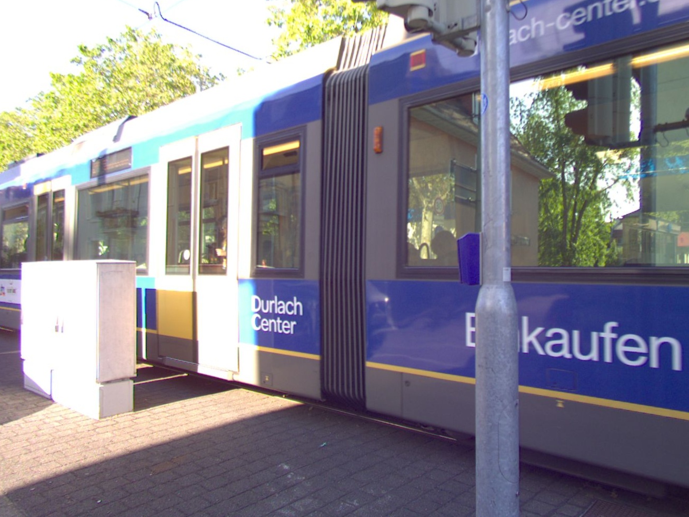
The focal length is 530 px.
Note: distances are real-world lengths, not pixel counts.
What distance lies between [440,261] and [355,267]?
649 millimetres

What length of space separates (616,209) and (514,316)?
81cm

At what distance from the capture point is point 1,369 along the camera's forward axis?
721 centimetres

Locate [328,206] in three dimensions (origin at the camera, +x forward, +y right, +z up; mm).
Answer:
(4186, -125, 402)

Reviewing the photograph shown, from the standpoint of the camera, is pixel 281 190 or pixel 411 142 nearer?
pixel 281 190

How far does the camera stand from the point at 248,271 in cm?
496

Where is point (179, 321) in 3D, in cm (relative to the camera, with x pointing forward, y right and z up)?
(570, -177, -66)

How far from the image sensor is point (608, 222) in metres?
2.71

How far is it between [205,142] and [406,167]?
7.93 ft

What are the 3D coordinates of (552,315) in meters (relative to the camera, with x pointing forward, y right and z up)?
(2.97, 1.18, -0.32)

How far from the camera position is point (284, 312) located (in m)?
4.51

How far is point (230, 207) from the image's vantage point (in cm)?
521

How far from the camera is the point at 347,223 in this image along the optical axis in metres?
4.06

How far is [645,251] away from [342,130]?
2.33m

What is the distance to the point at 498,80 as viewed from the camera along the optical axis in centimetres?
185

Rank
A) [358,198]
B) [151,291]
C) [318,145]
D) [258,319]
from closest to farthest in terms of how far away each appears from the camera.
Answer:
[358,198], [318,145], [258,319], [151,291]

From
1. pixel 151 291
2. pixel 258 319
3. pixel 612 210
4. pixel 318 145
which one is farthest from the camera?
pixel 151 291

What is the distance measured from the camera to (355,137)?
403cm

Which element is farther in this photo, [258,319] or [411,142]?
[411,142]

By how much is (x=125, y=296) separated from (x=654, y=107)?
4.37m

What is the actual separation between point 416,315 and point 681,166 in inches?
69.0

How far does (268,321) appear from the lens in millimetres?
4646

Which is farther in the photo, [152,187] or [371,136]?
[152,187]
